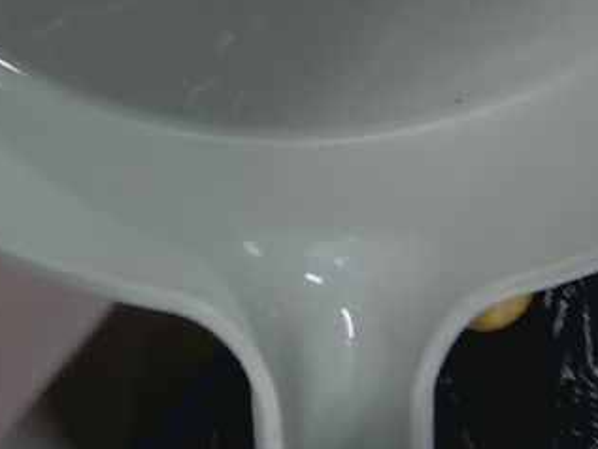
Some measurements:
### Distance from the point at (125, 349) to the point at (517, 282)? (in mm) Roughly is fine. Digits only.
373

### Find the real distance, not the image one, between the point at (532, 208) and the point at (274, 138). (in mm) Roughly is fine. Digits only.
60

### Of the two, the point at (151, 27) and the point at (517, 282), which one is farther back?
point at (151, 27)

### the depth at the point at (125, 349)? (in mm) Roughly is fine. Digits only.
491

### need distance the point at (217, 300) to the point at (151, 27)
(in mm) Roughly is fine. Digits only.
70

